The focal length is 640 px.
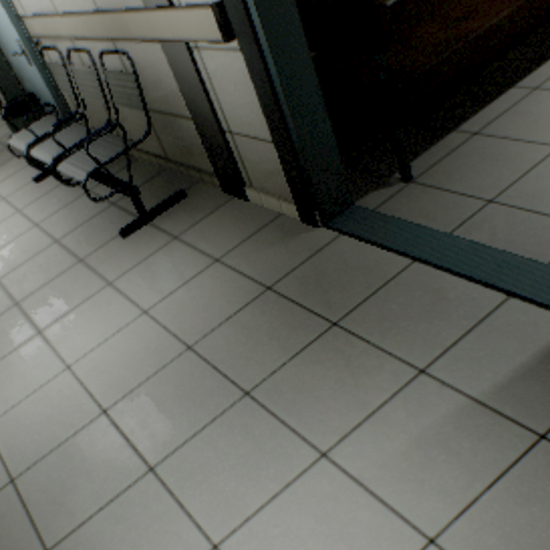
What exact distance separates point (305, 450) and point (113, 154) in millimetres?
2580

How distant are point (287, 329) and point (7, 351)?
5.71 feet

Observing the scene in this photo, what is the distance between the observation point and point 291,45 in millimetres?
3023

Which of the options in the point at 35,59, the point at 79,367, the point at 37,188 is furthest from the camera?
the point at 37,188

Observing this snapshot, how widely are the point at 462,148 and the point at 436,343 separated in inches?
59.8

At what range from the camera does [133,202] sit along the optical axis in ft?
13.8

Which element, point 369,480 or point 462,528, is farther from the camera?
point 369,480

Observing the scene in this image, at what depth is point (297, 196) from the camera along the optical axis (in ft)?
11.5

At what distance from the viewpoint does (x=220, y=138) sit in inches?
150

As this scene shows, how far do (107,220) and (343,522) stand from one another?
3.10 m

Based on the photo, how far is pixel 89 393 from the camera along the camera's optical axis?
301cm

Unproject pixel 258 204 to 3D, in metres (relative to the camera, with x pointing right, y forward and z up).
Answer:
(-0.12, 3.96, 0.41)

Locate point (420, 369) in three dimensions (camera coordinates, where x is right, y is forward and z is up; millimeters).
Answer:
(535, 2482, -370)

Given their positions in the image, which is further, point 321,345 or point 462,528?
point 321,345

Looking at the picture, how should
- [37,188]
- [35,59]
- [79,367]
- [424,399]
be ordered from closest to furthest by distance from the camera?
[424,399] < [79,367] < [35,59] < [37,188]

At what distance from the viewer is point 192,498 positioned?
2305mm

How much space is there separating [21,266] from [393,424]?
312 cm

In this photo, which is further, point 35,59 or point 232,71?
point 35,59

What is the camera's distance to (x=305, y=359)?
2724 mm

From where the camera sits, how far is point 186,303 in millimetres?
3364

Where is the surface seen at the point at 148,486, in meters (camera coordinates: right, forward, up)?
(-0.50, 2.42, -0.83)

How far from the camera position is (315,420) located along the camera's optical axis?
7.99 ft

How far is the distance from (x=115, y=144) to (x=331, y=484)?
293 centimetres
